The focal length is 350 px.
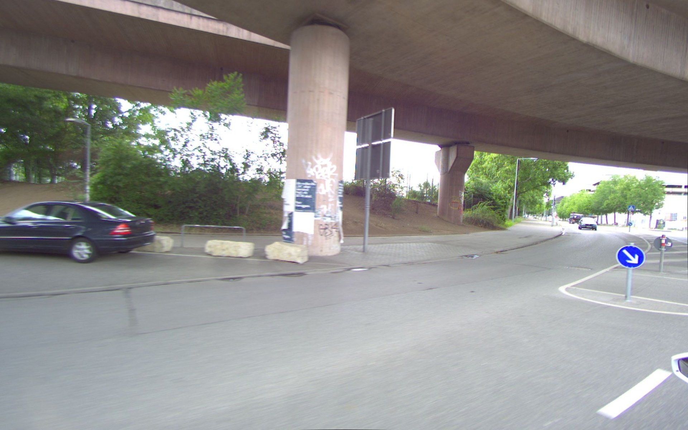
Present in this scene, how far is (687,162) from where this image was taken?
96.3 feet

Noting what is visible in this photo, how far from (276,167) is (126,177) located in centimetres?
753

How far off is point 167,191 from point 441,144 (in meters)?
20.4

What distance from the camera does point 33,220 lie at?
8.63 metres

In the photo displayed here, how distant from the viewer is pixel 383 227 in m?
20.3

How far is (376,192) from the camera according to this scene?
92.6 ft

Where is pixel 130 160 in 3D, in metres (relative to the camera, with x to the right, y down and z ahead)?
(-9.40, -2.39, 15.34)

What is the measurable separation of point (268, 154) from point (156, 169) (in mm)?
5213

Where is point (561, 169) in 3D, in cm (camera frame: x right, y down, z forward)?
(3149, -677, 5172)

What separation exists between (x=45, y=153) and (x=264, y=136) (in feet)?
55.0

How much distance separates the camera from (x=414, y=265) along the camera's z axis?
33.0 ft

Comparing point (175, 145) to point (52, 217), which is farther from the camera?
point (175, 145)

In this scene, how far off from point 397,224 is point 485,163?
106ft

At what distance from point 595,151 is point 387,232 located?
2188cm

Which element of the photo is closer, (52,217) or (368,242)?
(52,217)

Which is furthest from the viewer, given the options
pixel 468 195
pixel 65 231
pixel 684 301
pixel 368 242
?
pixel 468 195

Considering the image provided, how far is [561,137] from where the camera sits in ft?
93.7

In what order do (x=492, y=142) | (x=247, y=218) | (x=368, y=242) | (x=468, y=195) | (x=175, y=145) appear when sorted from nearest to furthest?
(x=368, y=242) < (x=175, y=145) < (x=247, y=218) < (x=492, y=142) < (x=468, y=195)

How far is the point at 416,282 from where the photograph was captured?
7.67 m

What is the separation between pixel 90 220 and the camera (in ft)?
28.3

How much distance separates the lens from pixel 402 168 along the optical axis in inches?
1223

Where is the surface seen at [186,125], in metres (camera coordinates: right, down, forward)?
(-6.69, -3.68, 14.74)

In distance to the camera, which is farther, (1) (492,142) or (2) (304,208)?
(1) (492,142)
